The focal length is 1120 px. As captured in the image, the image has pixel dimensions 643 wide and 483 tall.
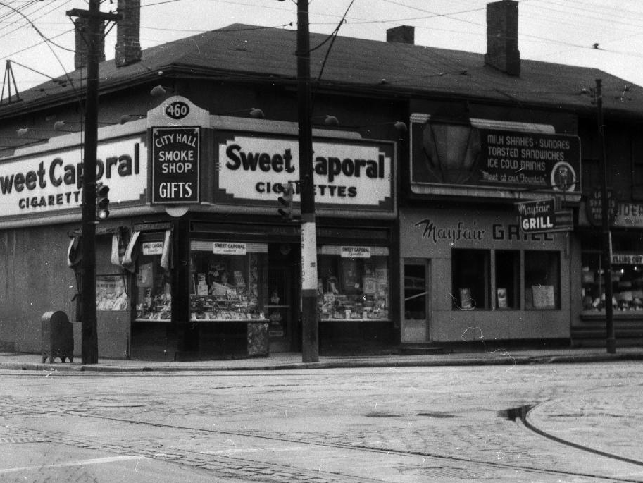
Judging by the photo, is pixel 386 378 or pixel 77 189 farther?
pixel 77 189

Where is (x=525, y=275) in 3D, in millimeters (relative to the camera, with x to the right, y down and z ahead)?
(6216, 1037, 35039)

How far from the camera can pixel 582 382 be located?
2104 centimetres

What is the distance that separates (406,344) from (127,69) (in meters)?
11.5

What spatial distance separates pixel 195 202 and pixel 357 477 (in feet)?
64.6

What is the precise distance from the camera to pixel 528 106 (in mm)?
35100

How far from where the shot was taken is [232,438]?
11.9 meters

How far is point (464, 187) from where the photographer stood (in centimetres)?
3310

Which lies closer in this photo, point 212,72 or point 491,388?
point 491,388

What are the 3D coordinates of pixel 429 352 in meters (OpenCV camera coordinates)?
(3.05, 3.15, 32.31)

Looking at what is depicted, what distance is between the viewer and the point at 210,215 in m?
29.2

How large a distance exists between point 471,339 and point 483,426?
2012 centimetres

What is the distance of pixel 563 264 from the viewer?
35.5 m

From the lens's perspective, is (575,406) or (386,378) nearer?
(575,406)

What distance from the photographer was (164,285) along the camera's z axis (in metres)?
29.1

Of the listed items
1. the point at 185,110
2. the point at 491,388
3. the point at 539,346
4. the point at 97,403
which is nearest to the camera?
the point at 97,403

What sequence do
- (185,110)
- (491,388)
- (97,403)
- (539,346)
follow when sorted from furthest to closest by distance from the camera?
(539,346) → (185,110) → (491,388) → (97,403)

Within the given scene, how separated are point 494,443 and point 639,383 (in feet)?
31.4

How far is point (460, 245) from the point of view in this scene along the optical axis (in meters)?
33.6

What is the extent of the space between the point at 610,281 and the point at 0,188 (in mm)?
18827

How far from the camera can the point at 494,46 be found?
3918 cm

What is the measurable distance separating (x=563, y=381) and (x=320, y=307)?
35.7 ft

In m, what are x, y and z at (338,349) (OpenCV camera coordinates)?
(0.46, 2.99, 31.27)
